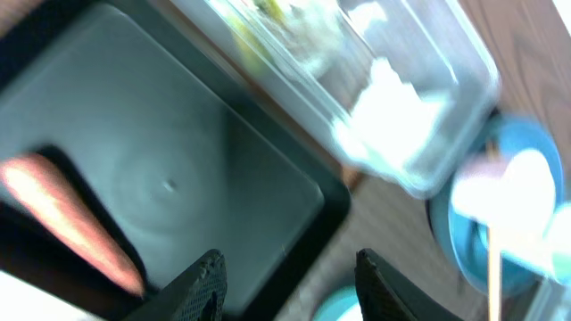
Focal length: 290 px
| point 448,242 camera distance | 308 mm |
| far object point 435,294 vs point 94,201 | Point 435,294 |
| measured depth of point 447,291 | 373 mm |
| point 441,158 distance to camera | 221 mm |
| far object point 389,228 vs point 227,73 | Point 389,228 |
